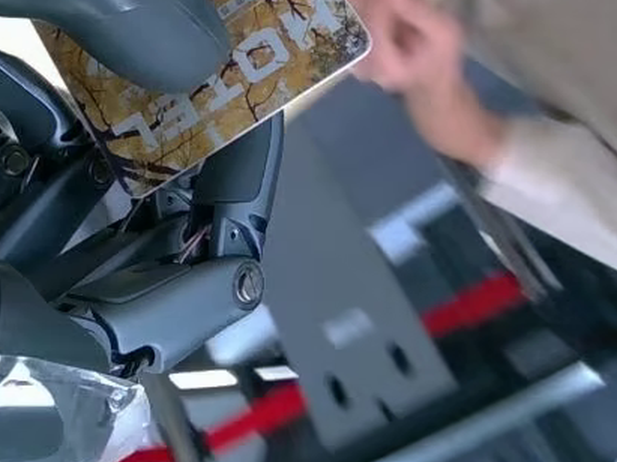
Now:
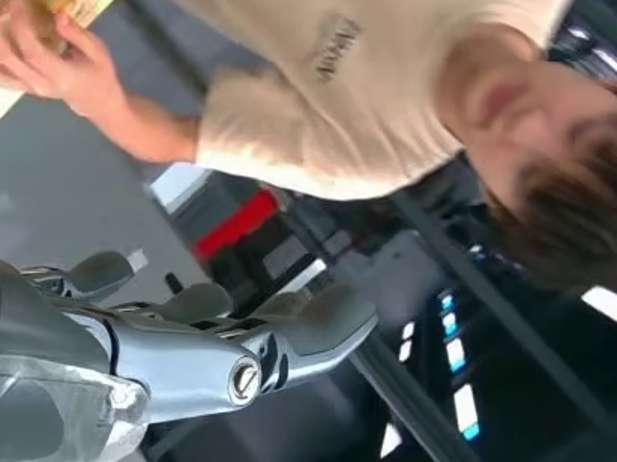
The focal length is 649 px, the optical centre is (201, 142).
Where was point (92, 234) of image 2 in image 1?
[310, 280]
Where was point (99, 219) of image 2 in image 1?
[321, 265]
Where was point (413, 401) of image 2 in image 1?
out of view
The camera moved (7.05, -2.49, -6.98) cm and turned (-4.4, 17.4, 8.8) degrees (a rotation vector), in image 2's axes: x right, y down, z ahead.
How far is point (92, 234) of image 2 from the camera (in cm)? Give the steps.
Same point in image 1: (310, 280)
Lens distortion: small
Corrected for the turn = (310, 280) rotated by (4.4, -17.4, -8.8) degrees = (128, 225)
Shift in x = 128 - 92 = 36 px
Pixels from centre = 128 - 201 = -73 px
Depth = (focal length * move right - pixels from centre * move ahead) / shift = (649 * 7.05 - (-73) * (-6.98)) / 36 = (4575.45 - 509.54) / 36 = 4065.91 / 36 = 112.9 cm
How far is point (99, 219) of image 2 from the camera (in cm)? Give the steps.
Same point in image 1: (321, 265)
Lens distortion: small
Corrected for the turn = (321, 265) rotated by (4.4, -17.4, -8.8) degrees = (136, 208)
Shift in x = 136 - 99 = 37 px
Pixels from centre = 136 - 201 = -65 px
Depth = (focal length * move right - pixels from centre * move ahead) / shift = (649 * 7.05 - (-65) * (-6.98)) / 37 = (4575.45 - 453.7) / 37 = 4121.75 / 37 = 111.4 cm
